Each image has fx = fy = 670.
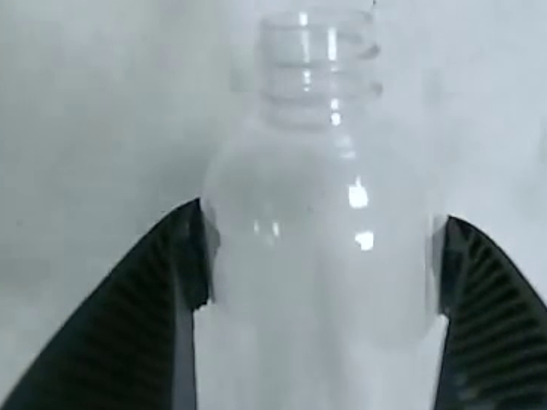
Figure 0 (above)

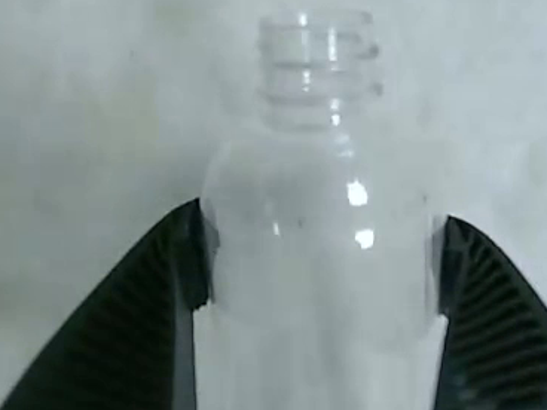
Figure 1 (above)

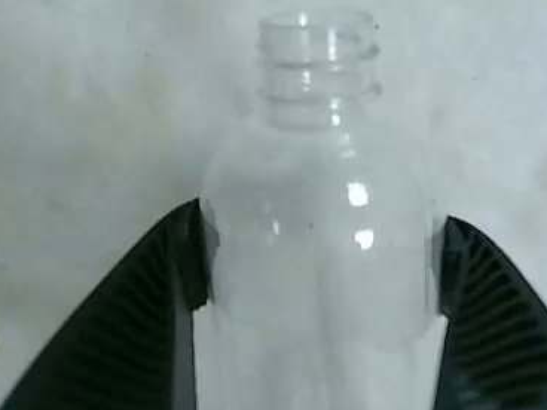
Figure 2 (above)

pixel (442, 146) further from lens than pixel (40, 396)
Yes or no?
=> yes
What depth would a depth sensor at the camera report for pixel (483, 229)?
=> 16.3 cm
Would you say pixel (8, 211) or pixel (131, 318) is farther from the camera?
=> pixel (8, 211)
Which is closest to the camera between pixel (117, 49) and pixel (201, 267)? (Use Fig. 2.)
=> pixel (201, 267)
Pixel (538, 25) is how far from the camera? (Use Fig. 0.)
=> 15.6 cm
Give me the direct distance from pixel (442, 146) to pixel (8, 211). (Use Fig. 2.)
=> 10.3 cm
